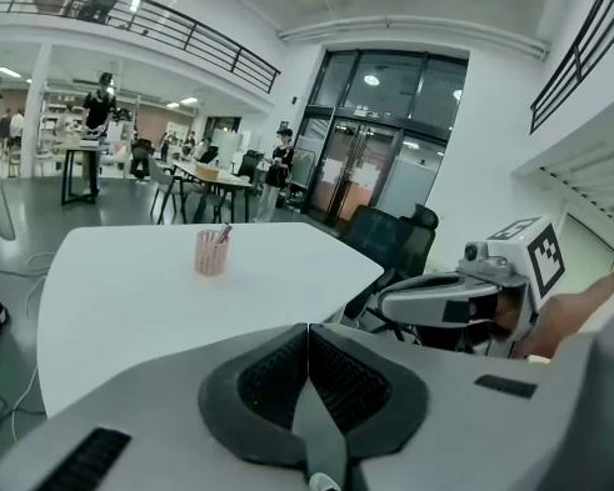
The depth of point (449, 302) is 134mm.
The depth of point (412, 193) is 3410mm.
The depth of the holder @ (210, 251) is 455mm.
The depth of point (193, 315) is 351mm.
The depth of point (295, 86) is 4035mm.
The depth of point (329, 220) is 4375mm.
